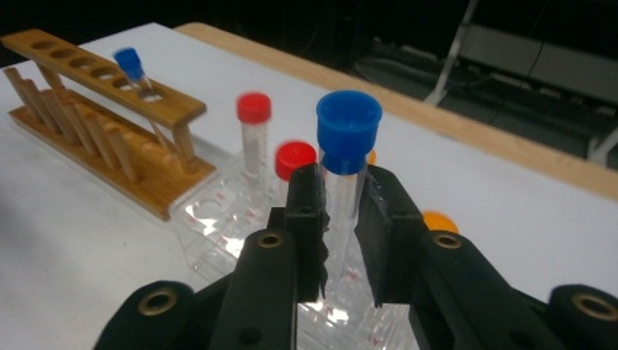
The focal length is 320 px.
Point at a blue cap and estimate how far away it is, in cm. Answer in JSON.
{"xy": [349, 108], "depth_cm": 6.5}
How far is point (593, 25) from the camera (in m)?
1.435
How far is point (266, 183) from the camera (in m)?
0.219
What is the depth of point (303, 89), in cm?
45.1
